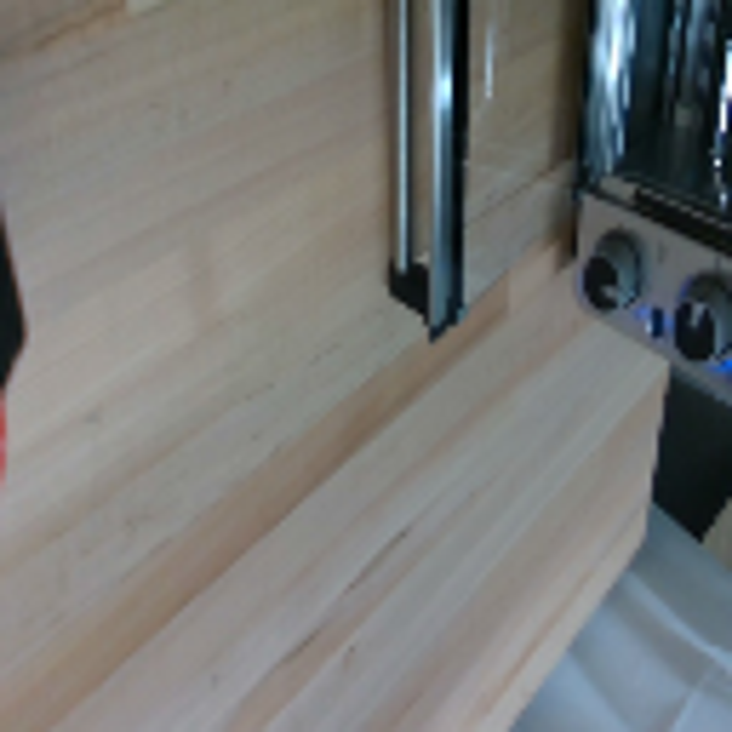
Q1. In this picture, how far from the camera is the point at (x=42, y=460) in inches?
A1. About 12.1 inches.

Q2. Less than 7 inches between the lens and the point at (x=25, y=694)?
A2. No.

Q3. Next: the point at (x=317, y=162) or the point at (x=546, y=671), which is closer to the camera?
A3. The point at (x=317, y=162).

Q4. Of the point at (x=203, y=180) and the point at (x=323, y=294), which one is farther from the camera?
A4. The point at (x=323, y=294).

